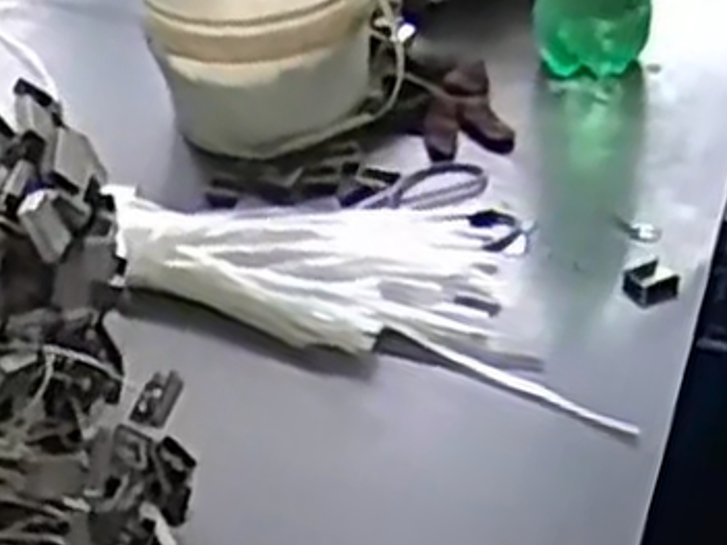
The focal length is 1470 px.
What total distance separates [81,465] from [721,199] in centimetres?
63.8

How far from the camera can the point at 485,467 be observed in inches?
38.45

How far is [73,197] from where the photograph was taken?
0.867 meters

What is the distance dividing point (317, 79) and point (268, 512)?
482 millimetres

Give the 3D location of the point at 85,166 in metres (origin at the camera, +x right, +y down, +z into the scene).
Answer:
(-0.173, -0.066, 0.903)

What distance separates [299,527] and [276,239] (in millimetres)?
279

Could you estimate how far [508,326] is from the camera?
107.8 cm

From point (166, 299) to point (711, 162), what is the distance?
495 millimetres

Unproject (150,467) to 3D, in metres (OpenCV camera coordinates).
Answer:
(-0.125, 0.113, 0.854)

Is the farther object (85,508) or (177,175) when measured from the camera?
(177,175)

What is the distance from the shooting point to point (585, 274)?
1.145 metres

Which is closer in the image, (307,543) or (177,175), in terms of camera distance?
(307,543)

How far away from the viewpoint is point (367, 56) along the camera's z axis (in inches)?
53.62

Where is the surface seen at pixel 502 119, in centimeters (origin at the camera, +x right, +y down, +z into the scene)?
(12.3, -13.8, 132.9)

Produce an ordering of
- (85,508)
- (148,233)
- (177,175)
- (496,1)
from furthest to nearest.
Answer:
(496,1) > (177,175) > (148,233) > (85,508)

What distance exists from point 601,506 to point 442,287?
0.219 m

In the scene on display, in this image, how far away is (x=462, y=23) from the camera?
1.483 m

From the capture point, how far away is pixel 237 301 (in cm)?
110.6

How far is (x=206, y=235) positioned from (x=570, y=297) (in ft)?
0.937

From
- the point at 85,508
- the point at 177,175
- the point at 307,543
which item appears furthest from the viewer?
the point at 177,175

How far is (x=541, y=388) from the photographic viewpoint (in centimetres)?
102.1

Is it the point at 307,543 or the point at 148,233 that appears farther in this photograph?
the point at 148,233

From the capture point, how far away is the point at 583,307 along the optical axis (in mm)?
1103
